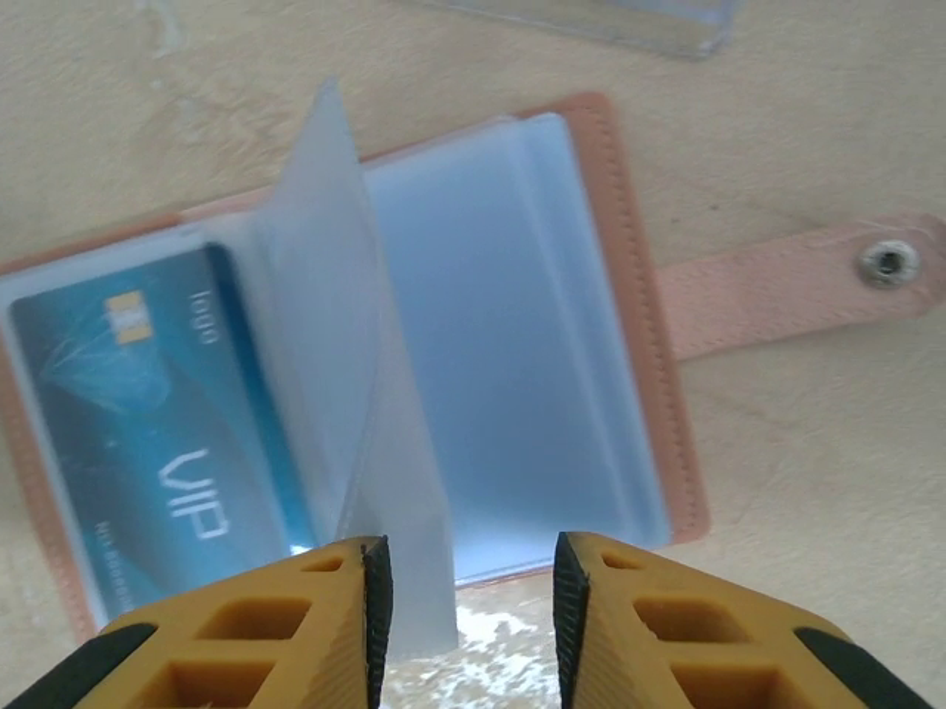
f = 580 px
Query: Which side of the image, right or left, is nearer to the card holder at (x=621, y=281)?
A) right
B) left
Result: A
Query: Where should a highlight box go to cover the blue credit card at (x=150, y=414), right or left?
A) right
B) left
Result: B
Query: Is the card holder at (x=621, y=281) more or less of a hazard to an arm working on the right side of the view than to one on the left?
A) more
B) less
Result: A
